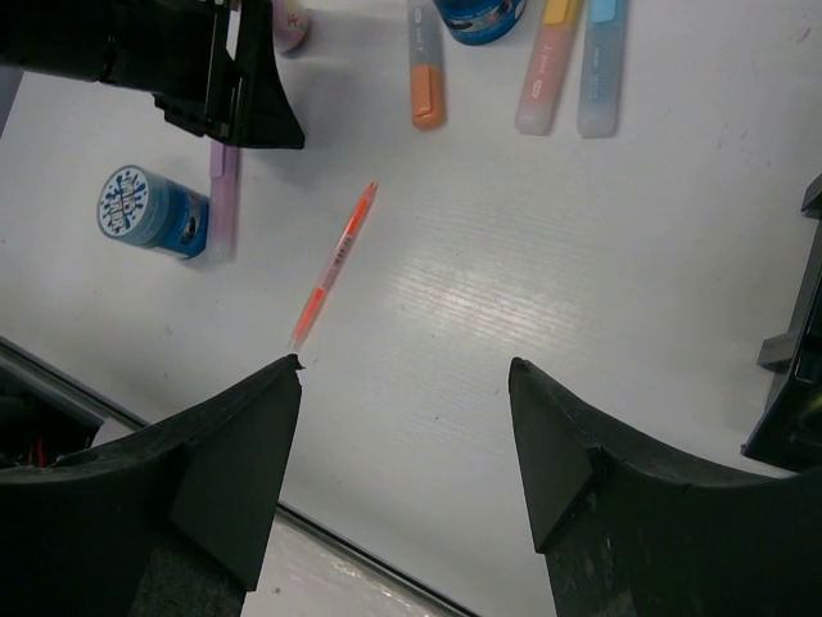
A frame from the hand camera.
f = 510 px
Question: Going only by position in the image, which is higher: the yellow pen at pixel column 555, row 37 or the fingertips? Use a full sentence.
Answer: The yellow pen at pixel column 555, row 37 is higher in the image.

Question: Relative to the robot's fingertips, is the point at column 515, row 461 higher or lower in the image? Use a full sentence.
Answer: The point at column 515, row 461 is lower in the image.

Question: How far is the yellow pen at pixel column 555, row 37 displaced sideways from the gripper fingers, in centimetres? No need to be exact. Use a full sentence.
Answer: To line the gripper up with the yellow pen at pixel column 555, row 37, it needs to move 9 centimetres right.

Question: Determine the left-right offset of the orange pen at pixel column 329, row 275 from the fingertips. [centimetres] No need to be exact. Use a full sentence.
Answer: The arm's lateral step to align the jaws with the orange pen at pixel column 329, row 275 is 7 centimetres left.

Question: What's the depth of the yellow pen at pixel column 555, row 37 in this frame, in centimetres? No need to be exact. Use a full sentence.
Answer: In this image, the depth of the yellow pen at pixel column 555, row 37 is roughly 34 centimetres.

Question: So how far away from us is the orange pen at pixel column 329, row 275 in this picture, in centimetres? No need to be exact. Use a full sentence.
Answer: The photo places the orange pen at pixel column 329, row 275 at a depth of 39 centimetres.

